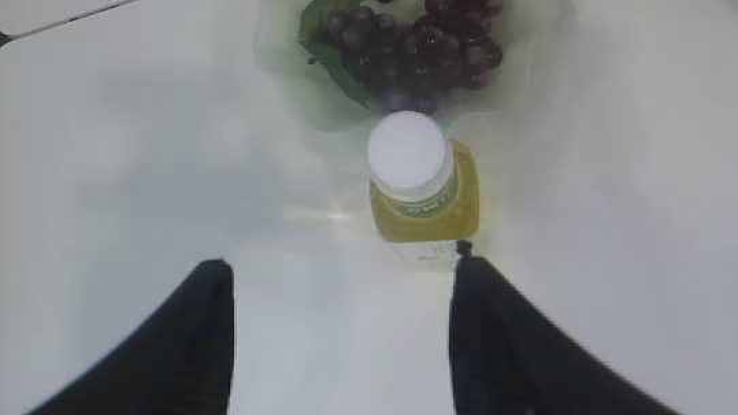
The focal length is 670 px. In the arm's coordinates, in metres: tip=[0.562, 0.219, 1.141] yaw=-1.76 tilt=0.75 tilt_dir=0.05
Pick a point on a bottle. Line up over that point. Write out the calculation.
Bottle: at (423, 173)
Where the gripper would land: (454, 362)
Offset right in the image ≈ 0.002 m
Offset up in the image ≈ 0.076 m
Image right, in the arm's axes = (cos(yaw), sin(yaw)) = (cos(-1.76), sin(-1.76)) = (-0.188, -0.982)
Image up, in the arm's axes = (-sin(yaw), cos(yaw)) = (0.982, -0.188)
Move = offset right * image right + offset up * image up = 0.002 * (-0.188, -0.982) + 0.076 * (0.982, -0.188) = (0.074, -0.016) m
New position = tip + move = (0.562, 0.219) + (0.074, -0.016) = (0.636, 0.203) m
Distance to move = sqrt(0.074^2 + (-0.016)^2) = 0.076 m
Lined up before the move (within 0.02 m)? 0.076 >= 0.02, so no
